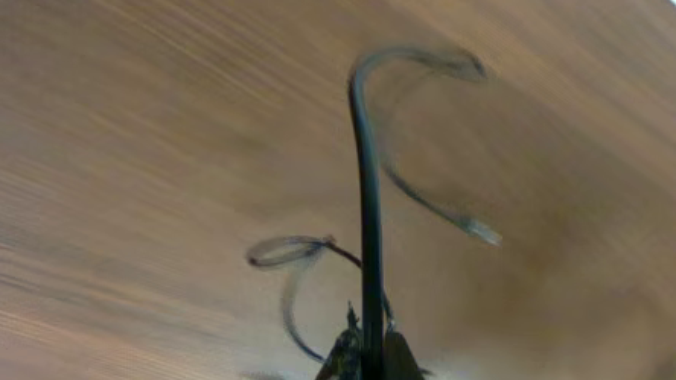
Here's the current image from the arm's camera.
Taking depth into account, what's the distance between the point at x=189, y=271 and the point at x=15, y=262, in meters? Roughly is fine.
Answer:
I'd say 0.09m.
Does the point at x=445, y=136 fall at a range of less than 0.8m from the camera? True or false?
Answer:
true
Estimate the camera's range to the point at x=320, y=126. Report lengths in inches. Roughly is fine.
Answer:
13in, roughly.
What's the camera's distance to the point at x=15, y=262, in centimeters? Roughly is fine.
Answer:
30cm from the camera.
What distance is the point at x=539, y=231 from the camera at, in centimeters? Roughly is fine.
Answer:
40cm or so.
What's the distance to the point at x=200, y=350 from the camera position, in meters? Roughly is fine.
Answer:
Around 0.33m.
